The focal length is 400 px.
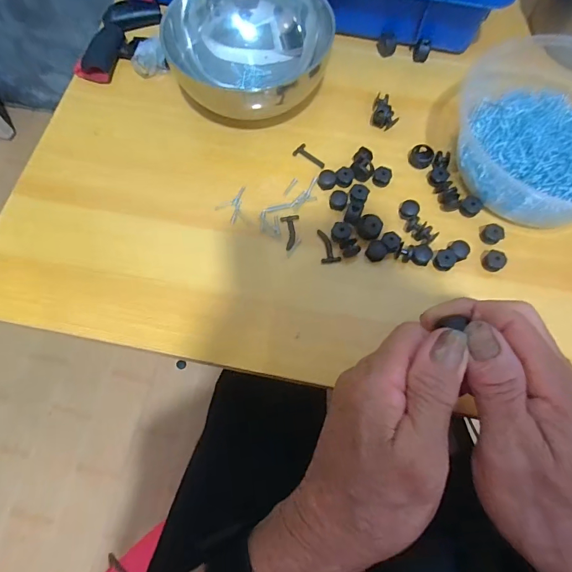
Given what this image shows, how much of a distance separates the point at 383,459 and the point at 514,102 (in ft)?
0.964

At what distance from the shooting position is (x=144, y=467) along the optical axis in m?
0.708

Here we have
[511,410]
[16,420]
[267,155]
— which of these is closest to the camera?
[511,410]

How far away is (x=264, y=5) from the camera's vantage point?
1.010 ft

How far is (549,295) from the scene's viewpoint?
11.08 inches

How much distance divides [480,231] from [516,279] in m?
0.042

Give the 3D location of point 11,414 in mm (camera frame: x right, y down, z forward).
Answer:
(-506, 236, 740)

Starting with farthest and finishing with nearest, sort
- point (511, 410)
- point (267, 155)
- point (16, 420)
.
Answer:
point (16, 420) > point (267, 155) > point (511, 410)

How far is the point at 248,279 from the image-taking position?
10.99 inches

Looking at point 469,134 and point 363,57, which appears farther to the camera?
point 363,57

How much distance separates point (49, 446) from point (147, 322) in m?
0.622

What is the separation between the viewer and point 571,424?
158 millimetres

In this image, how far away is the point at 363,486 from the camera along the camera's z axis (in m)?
0.161

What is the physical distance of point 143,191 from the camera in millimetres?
307

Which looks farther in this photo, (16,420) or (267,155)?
(16,420)

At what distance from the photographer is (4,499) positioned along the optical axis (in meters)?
0.695

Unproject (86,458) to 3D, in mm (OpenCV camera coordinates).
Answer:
(-353, 306, 709)

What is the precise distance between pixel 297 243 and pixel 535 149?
0.190 meters

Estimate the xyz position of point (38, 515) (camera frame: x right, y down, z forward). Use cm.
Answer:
(-42.1, 39.1, 68.2)

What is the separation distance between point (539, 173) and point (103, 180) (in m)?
0.327

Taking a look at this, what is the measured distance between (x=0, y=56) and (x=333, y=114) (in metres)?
0.920

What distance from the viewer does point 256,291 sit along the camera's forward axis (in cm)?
27.6

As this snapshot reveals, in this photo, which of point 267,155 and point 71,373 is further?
point 71,373
